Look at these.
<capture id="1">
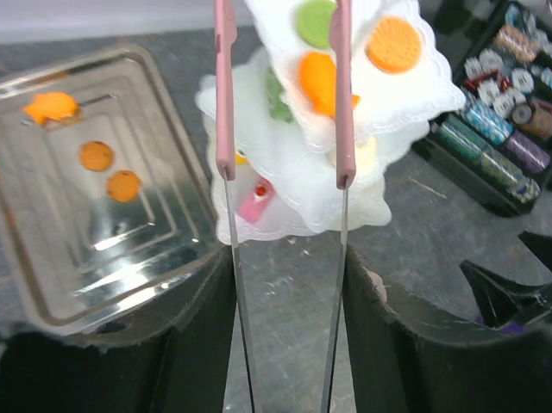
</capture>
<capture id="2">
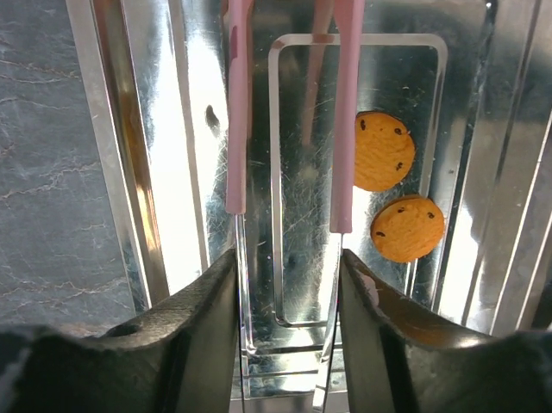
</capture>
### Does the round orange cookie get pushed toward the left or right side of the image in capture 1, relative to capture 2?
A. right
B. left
B

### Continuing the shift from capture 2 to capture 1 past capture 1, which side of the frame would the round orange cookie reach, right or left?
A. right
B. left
B

